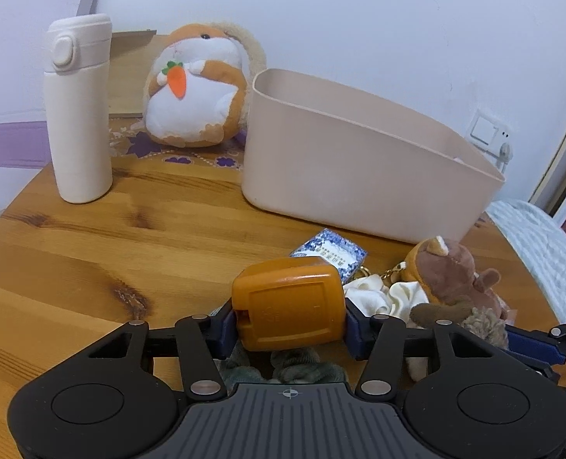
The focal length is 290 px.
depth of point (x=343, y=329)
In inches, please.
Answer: about 4.8 in
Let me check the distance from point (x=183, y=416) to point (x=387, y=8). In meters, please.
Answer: about 0.576 m
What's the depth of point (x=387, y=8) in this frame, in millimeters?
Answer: about 372 mm
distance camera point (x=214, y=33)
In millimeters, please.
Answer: about 300 mm
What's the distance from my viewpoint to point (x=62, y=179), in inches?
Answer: about 8.7 in
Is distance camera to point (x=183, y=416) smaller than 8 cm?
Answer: yes
